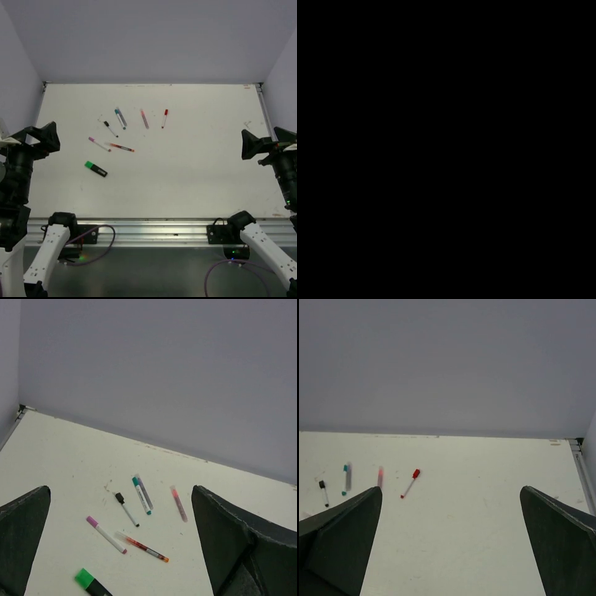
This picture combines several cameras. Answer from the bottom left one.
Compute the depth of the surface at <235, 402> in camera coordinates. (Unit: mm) 772 mm
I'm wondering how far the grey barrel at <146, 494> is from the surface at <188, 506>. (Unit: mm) 134 mm
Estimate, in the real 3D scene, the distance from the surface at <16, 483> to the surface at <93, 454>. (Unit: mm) 229 mm
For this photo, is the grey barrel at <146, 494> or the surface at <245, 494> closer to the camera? The grey barrel at <146, 494>
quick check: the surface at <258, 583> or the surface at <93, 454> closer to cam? The surface at <258, 583>
